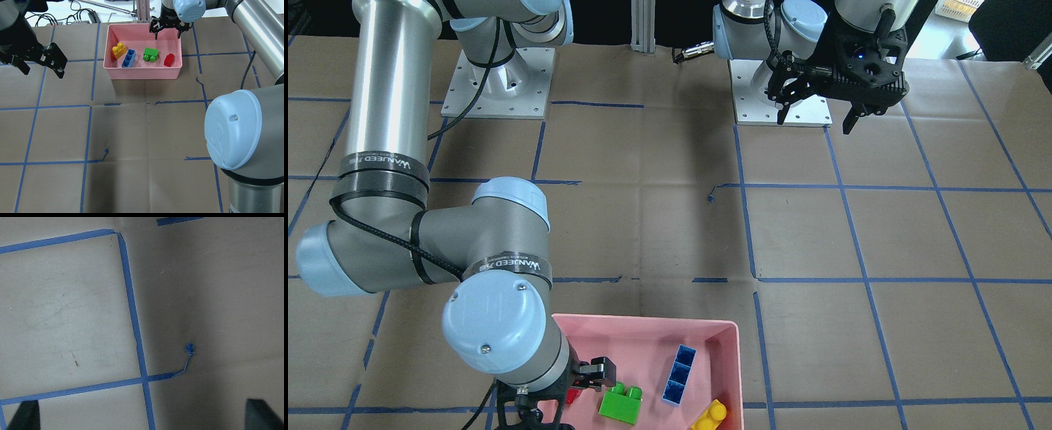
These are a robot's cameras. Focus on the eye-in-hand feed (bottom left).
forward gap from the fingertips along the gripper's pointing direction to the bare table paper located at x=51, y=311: 36 cm
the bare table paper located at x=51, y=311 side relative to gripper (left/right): left
